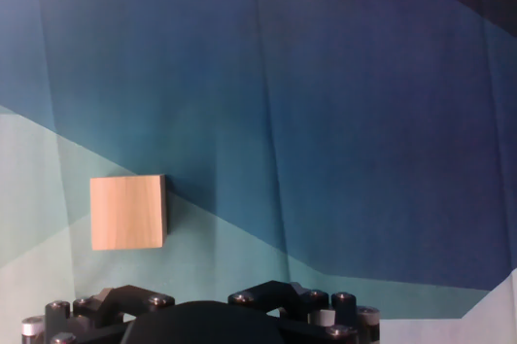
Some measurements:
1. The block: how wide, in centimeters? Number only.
6
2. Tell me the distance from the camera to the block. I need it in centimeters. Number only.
36
